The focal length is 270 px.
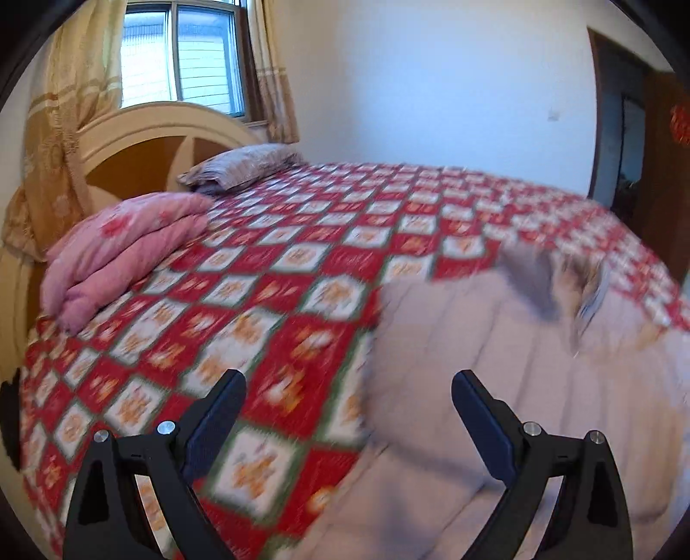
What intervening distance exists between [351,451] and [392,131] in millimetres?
2083

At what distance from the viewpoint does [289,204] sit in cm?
73.5

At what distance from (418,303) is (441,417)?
15.0 cm

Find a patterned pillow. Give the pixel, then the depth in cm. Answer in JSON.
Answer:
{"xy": [246, 166], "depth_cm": 98.5}

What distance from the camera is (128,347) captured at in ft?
1.007

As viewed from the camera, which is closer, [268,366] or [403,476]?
[403,476]

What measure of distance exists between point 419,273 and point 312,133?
1.982 metres

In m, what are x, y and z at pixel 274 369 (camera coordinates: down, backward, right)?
(0.080, -0.278, -0.081)

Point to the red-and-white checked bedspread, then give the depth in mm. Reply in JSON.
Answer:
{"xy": [267, 276], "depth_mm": 432}

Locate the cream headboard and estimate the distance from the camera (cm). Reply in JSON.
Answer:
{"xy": [160, 133], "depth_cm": 77.8}

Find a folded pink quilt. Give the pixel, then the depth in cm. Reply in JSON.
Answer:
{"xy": [125, 245], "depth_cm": 44.8}

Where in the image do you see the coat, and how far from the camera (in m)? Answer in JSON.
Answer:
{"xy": [496, 370], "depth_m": 0.205}

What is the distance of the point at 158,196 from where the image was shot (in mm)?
540

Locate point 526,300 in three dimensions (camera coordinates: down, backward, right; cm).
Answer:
(0.5, -29.8, 23.9)

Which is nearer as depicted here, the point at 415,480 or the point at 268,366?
the point at 415,480

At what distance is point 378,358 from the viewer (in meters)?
0.223

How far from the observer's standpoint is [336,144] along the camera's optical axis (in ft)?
6.185

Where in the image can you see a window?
[186, 56]

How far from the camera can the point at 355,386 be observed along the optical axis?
263mm

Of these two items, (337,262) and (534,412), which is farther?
(337,262)

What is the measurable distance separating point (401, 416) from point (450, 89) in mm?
2110

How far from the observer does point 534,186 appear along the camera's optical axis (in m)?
0.883

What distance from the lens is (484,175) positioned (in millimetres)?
993
